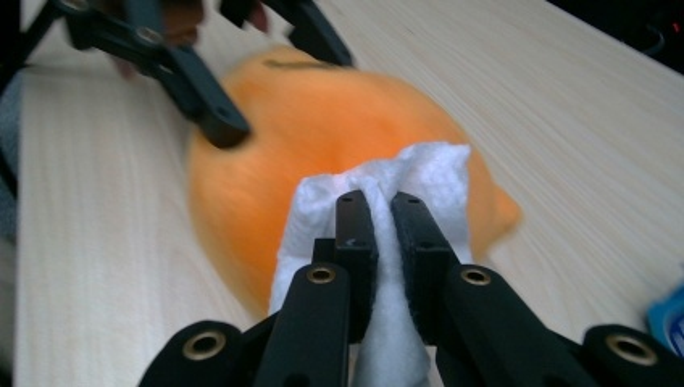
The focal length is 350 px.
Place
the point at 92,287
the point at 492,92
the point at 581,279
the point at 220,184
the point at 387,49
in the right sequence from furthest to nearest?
1. the point at 387,49
2. the point at 492,92
3. the point at 581,279
4. the point at 92,287
5. the point at 220,184

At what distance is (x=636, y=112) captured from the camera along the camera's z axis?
1.068 ft

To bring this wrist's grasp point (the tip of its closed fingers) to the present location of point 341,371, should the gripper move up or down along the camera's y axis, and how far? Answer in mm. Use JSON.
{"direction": "down", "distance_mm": 18}

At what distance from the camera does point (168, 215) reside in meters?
0.196

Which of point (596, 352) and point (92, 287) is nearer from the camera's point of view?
point (596, 352)

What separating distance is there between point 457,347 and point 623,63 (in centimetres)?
47.2

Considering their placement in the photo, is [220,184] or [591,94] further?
[591,94]

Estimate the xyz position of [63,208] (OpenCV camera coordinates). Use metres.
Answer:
(-0.152, 0.009, 0.191)

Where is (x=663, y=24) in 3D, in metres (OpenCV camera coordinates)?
(1.353, -0.707, 1.469)

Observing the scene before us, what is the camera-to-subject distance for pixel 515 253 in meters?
0.206

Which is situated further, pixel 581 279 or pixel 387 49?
pixel 387 49

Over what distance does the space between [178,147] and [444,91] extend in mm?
222

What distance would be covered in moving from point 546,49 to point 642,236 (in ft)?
0.827

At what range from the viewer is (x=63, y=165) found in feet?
0.687

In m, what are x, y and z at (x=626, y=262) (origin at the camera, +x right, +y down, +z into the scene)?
(0.174, 0.042, 0.212)

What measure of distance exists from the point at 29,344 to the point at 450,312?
0.178 metres

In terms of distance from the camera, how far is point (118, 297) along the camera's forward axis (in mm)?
164

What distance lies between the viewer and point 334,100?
0.128 metres

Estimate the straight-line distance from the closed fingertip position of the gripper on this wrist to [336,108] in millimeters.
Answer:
40

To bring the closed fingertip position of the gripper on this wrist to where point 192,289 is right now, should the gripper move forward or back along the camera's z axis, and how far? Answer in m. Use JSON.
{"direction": "forward", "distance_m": 0.059}

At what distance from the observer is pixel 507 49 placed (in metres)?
0.379

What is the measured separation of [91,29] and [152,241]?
10.6cm

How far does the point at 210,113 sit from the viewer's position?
4.28 inches

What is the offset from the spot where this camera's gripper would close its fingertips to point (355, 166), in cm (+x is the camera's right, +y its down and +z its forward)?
(-0.4, -1.5, 0.3)

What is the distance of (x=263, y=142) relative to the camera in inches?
4.69

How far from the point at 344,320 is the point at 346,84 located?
0.330 ft

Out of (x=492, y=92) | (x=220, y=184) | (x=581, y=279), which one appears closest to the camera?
(x=220, y=184)
